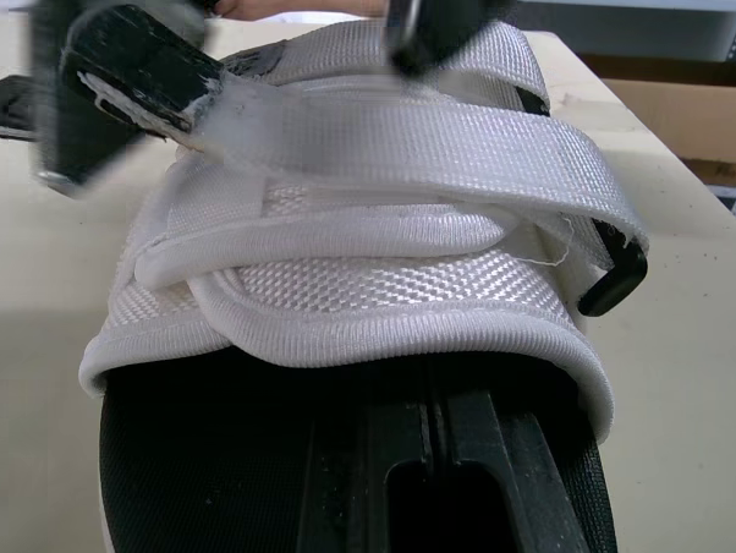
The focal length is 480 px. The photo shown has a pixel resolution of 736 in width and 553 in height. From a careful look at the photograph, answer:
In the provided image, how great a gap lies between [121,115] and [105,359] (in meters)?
0.040

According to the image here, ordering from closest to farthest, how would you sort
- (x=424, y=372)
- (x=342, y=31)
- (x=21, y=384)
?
(x=424, y=372)
(x=342, y=31)
(x=21, y=384)

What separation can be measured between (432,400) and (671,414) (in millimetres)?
87

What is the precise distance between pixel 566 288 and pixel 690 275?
4.43 inches

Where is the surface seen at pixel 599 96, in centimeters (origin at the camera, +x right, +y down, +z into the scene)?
(16.7, -13.0, 35.1)

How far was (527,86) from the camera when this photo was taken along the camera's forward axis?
9.6cm

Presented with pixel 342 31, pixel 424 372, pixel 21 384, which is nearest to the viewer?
pixel 424 372

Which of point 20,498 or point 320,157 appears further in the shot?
point 20,498

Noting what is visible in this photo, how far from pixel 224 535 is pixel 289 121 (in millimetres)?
63

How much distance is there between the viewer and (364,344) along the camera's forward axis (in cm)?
6.1

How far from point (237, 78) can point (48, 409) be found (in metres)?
0.093

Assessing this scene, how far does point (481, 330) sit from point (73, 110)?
72mm

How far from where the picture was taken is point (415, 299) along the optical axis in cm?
6.4

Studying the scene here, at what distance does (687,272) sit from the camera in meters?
0.168

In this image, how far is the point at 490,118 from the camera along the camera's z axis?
0.076 meters

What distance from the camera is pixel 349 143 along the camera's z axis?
2.74 inches

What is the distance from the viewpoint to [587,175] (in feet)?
0.260

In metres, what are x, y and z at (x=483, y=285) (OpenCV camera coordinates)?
(0.016, 0.001, 0.067)

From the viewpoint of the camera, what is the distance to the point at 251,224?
0.068 metres

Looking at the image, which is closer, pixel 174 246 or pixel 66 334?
pixel 174 246

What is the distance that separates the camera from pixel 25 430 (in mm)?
109

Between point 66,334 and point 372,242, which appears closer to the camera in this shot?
point 372,242

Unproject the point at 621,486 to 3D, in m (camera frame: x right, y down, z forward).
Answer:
(0.053, 0.044, 0.100)
